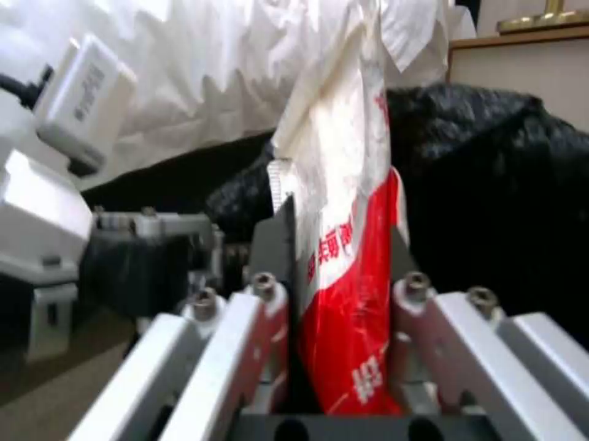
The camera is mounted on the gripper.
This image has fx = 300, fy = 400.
Which object lies further away from the lens, the wooden nightstand at pixel (521, 62) or the trash bin at pixel (490, 160)?
The wooden nightstand.
Which is at less depth: point (133, 116) or point (204, 158)?
Point (133, 116).
Out of point (570, 29) and point (35, 40), which is closer in?
Point (35, 40).
Along the viewing direction, how far away is point (477, 101)? Round it. Write numbers in words.
Seventeen centimetres.
Work out how far point (230, 220) is from the camera's viewpoint. Round it. Write numbers in words.
Nineteen centimetres.
Between point (133, 116) and the trash bin at pixel (490, 160), what's the distance? Round it. Write numbers in words.
Forty-four centimetres.
Could you tell me how far apart the wooden nightstand at pixel (521, 62) and point (204, 158) really are? Round it. Write numbers in words.
Seventy-four centimetres.
Find the depth of point (305, 39). Round it. Write numbers in words.
Sixty centimetres.
